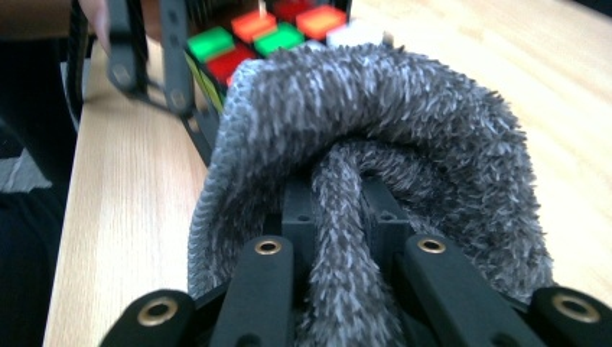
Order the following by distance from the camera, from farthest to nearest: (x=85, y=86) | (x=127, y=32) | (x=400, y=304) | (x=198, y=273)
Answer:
(x=85, y=86)
(x=127, y=32)
(x=198, y=273)
(x=400, y=304)

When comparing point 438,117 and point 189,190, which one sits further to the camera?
point 189,190

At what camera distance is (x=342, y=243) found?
7.6 centimetres

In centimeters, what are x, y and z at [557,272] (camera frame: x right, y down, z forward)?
(14.6, 5.7, 18.0)

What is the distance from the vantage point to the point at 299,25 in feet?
0.377

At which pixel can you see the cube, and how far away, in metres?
(282, 33), 0.114 metres

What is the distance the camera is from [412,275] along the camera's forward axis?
66mm

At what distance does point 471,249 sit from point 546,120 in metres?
0.243

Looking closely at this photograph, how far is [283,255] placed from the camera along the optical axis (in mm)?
67

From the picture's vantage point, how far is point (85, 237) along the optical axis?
7.59 inches

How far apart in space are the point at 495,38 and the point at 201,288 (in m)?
0.411

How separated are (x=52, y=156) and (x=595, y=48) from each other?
2.196 ft

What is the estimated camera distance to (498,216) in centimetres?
8.9

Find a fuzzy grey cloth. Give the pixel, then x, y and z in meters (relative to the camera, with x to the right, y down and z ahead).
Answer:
(374, 123), at (0.019, -0.014, 0.087)

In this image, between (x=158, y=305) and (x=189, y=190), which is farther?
(x=189, y=190)

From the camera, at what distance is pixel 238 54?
11.4 centimetres

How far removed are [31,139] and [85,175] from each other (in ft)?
0.834

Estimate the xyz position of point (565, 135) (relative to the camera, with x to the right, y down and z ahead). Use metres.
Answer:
(0.212, -0.031, 0.254)

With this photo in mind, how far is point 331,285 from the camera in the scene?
7.0 cm
